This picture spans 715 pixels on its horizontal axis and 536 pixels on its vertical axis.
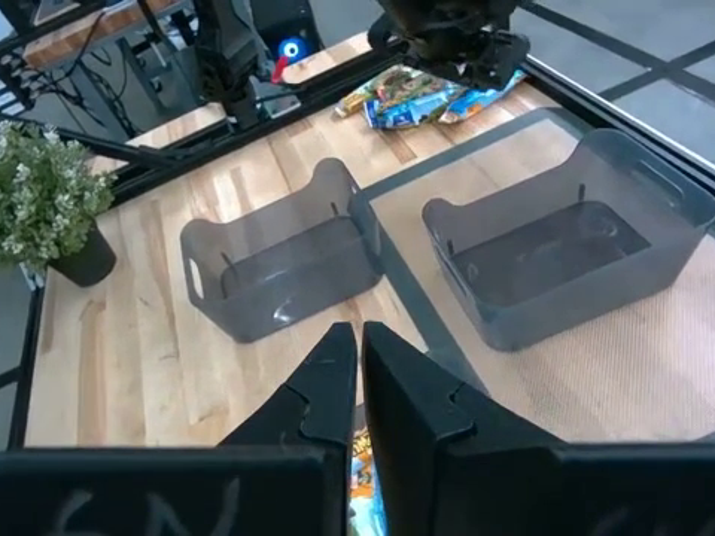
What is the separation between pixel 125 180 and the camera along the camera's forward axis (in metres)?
0.737

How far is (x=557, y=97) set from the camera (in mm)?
625

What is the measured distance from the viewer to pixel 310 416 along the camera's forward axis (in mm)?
65

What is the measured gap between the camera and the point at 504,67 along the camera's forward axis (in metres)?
0.489

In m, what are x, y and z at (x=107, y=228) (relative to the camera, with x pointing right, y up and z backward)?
(-0.374, 0.059, -0.700)

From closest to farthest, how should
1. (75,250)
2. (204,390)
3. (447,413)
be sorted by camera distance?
1. (447,413)
2. (204,390)
3. (75,250)

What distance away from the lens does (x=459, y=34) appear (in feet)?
1.622

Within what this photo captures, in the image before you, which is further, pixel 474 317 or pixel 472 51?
pixel 472 51

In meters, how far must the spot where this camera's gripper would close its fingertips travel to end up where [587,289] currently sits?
0.339

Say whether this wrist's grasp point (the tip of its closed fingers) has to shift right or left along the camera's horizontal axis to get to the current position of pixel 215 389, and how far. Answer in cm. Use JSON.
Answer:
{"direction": "left", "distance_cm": 14.5}

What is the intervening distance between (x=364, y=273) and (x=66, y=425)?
1.160 feet

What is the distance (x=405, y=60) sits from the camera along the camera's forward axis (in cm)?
57.4

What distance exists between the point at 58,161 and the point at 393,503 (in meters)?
0.572

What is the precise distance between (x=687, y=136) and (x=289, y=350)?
173.7 centimetres

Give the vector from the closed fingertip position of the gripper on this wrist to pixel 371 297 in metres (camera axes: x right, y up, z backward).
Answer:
(0.011, -0.012, -0.393)

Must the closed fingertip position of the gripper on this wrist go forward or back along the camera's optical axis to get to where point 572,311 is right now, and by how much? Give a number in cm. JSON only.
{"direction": "forward", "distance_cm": 30.4}

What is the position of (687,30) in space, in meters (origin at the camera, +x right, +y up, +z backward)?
(1.319, 0.953, -2.036)

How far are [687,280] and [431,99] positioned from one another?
375mm

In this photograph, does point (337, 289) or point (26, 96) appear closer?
point (337, 289)

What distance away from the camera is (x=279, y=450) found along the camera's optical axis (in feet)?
0.118

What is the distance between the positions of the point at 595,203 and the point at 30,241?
1.935 ft

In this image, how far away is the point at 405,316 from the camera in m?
0.478

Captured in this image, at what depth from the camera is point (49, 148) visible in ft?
1.692

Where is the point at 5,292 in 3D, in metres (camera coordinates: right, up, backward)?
(-1.566, -0.110, -2.037)

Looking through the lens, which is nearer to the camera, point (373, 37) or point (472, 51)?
point (472, 51)

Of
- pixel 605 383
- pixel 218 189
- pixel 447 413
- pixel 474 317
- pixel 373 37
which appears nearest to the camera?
pixel 447 413

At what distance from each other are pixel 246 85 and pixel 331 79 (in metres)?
0.142
